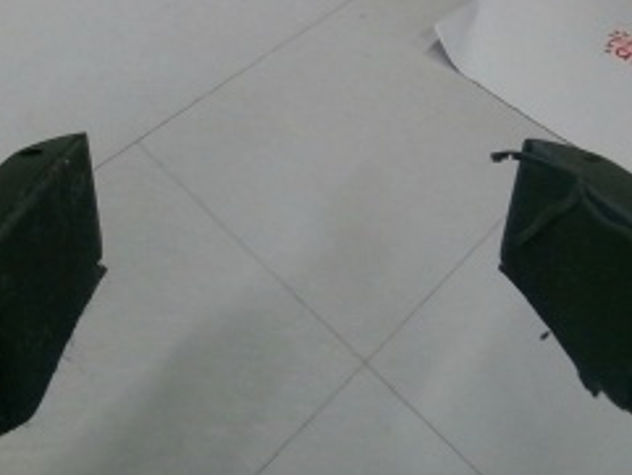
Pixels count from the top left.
Query: How far back from the lens is the spot at pixel 439,274? Roughly is fine. Write numbers in words.
Result: One hundred fifty-seven millimetres.
Query: The spot at pixel 239,389 and the spot at pixel 258,237: which is further from the camera?
Result: The spot at pixel 258,237.
Query: Between the spot at pixel 140,11 and the spot at pixel 150,174, which is at greater depth?
Result: The spot at pixel 140,11.
Query: Estimate the true distance between the spot at pixel 504,360 and the spot at pixel 258,237. Roughly is fine. Write numbers in words.
Result: Seventy-one millimetres.
Query: distance camera the spot at pixel 504,360
Roughly is fine. Write numbers in words.
Result: One hundred forty-seven millimetres.
Query: Estimate how far from the lens the spot at pixel 384,436 is. Roughly is fine. Write numbers in words.
Result: One hundred thirty-four millimetres.
